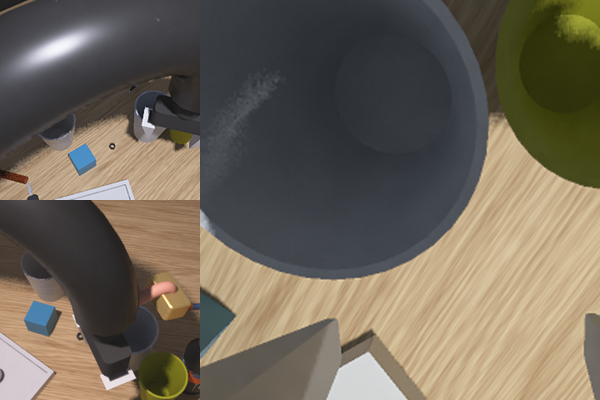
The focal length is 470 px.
Estimate depth: pixel column 565, row 175. In millimetres, please. Use a full sentence.
Answer:
The depth of pixel column 565, row 175 is 129 mm.
What depth does the camera see pixel column 324, row 144 at, in millimetres? Use a full sentence.
Answer:
Pixel column 324, row 144 has a depth from the camera of 205 mm.
Depth to the cup near column 314, row 105, please. In millimetres, please. Use a full sentence.
Answer:
Measured from the camera, the cup near column 314, row 105 is 208 mm away.
What's the spatial distance between pixel column 571, row 156 and the cup near column 314, row 105, in millimetres? Use a full sentence.
Answer:
A string stretched from pixel column 571, row 156 to the cup near column 314, row 105 would measure 112 mm.
Compared with pixel column 249, row 2, is pixel column 474, row 42 closer to the camera?
Answer:
No
Checking: how far is pixel column 571, row 156 from my camera right now, in millimetres? Use a full sentence.
Answer:
The camera sees pixel column 571, row 156 at a depth of 144 mm.
Pixel column 399, row 70 from pixel column 324, row 144, distance, in millimetres? Use a full sentence.
Answer:
Measured point to point, pixel column 399, row 70 and pixel column 324, row 144 are 49 mm apart.
Now find how far pixel column 474, row 42 is from pixel column 565, row 175. In millimetres, please. Use a full sentence.
Answer:
The 3D distance between pixel column 565, row 175 and pixel column 474, row 42 comes to 107 mm.
